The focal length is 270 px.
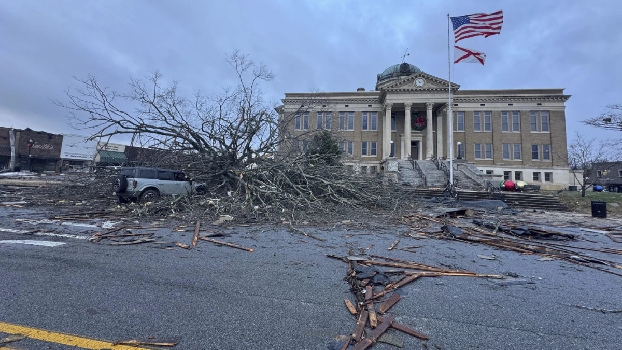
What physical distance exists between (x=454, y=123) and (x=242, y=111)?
108 ft

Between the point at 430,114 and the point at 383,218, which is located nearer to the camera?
the point at 383,218

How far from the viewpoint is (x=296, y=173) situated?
11.8 meters

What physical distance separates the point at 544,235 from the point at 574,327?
5.60 metres

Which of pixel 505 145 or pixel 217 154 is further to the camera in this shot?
pixel 505 145

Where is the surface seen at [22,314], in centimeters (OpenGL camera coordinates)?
(-274, -132, -256)

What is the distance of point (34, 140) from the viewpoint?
34.5 meters

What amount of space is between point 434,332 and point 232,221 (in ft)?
21.8

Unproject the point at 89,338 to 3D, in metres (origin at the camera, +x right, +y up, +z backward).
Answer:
(-1.81, -1.34, -2.21)

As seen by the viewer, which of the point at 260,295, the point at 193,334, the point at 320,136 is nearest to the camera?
the point at 193,334

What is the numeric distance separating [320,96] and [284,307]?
37459 millimetres

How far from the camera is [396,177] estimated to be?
2497cm

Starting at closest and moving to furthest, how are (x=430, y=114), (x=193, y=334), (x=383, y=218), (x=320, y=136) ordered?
1. (x=193, y=334)
2. (x=383, y=218)
3. (x=320, y=136)
4. (x=430, y=114)

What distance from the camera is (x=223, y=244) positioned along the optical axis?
546cm

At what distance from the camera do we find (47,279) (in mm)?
3385

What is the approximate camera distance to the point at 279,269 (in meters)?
4.02

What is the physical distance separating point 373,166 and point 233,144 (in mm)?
26401

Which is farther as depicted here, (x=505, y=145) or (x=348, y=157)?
(x=505, y=145)

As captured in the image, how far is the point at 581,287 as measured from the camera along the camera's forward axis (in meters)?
3.62

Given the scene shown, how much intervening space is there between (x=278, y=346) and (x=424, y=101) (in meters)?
36.6

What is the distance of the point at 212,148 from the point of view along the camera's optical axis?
12.7 m

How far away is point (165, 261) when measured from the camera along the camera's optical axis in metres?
4.27

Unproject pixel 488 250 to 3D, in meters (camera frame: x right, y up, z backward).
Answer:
(3.63, -1.55, -5.54)
